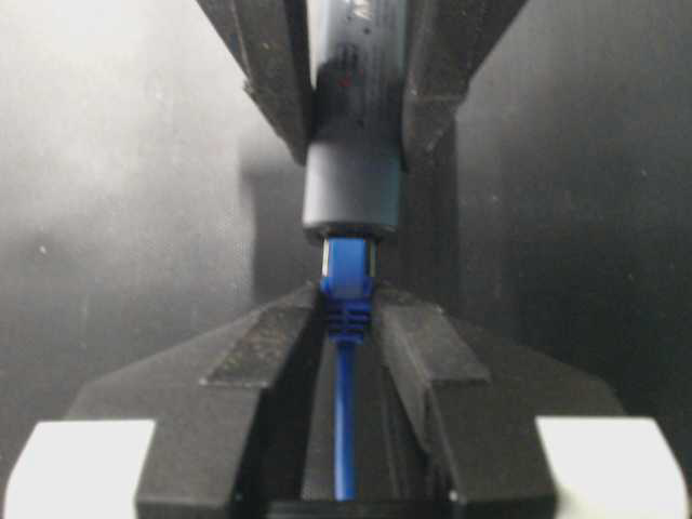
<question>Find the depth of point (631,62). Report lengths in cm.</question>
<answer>about 20.8 centimeters</answer>
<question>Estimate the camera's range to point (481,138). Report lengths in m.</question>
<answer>about 0.206 meters</answer>
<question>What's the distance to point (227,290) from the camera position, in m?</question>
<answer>about 0.205 meters</answer>
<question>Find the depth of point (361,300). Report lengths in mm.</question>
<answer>about 158 millimeters</answer>
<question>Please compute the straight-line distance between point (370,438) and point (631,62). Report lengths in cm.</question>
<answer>about 13.4 centimeters</answer>
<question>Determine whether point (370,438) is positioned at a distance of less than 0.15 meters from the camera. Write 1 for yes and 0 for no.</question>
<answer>0</answer>
